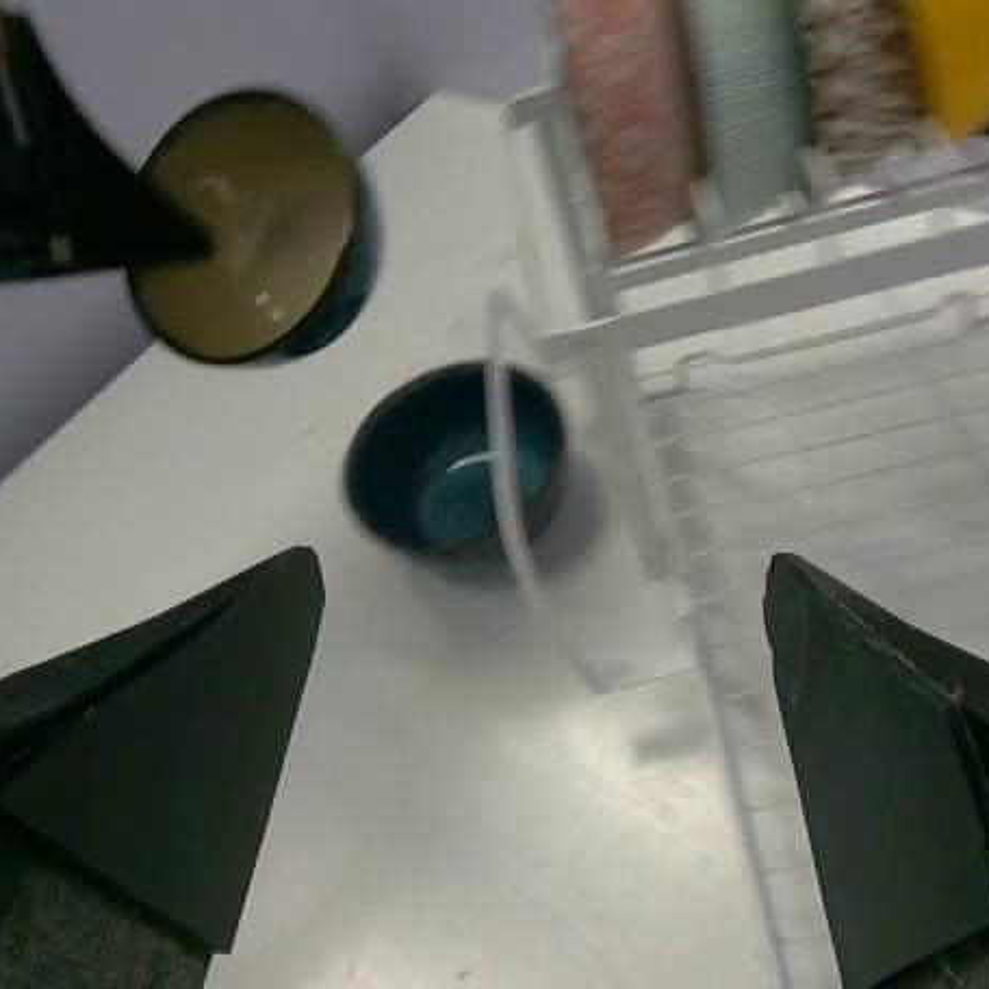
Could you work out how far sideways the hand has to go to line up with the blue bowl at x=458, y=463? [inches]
2.8 in to the left
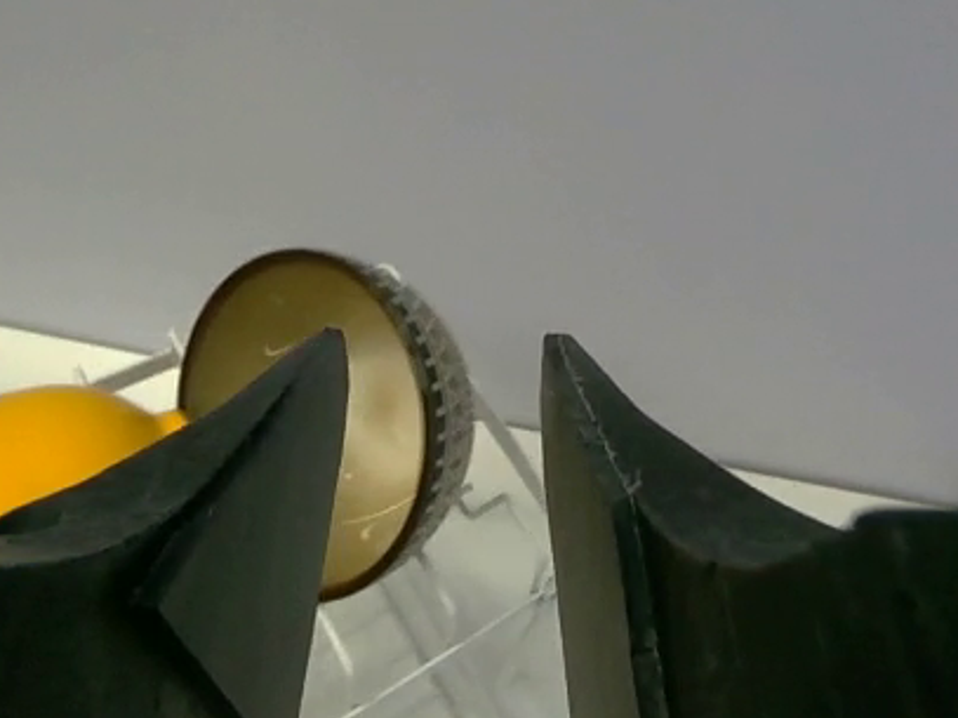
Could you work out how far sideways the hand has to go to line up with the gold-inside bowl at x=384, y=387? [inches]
0.9 in to the left
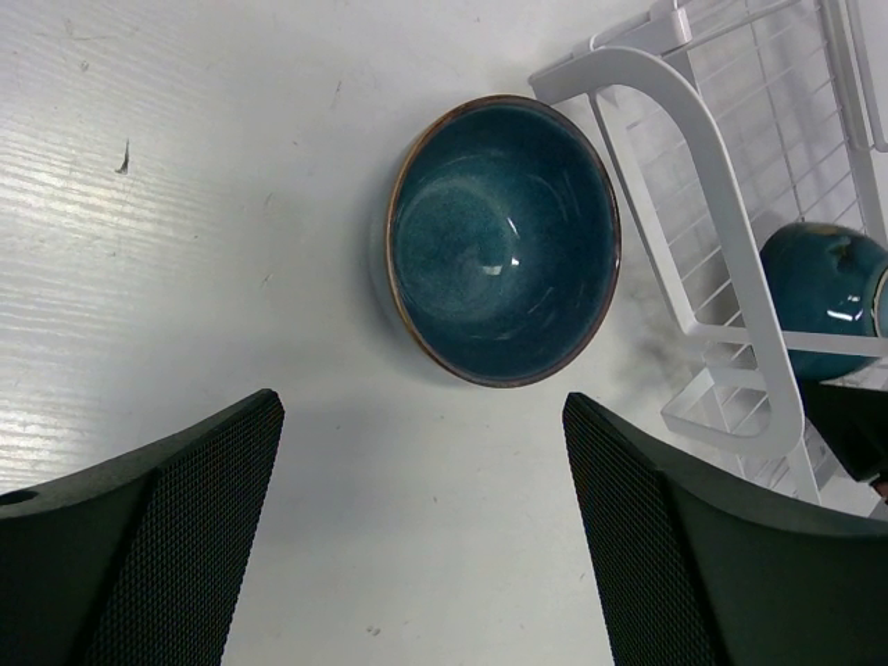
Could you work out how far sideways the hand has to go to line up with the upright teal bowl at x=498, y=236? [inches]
1.5 in to the right
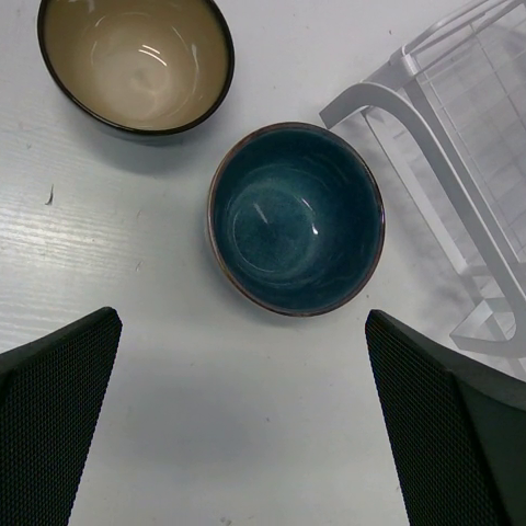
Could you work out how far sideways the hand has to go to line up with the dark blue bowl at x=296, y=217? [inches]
1.4 in to the right
